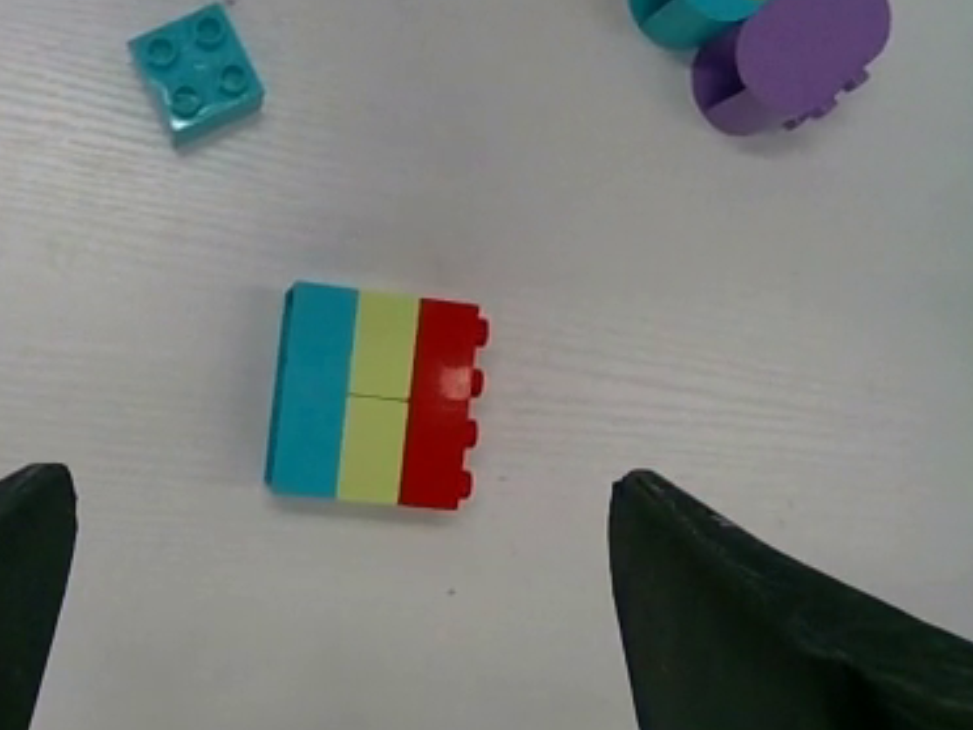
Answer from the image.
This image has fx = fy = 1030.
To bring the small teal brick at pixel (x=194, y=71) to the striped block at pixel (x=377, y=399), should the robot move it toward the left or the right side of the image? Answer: Right
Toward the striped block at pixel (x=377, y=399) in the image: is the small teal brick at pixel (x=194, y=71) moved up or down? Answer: Down
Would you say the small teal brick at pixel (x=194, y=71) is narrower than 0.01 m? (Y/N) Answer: N
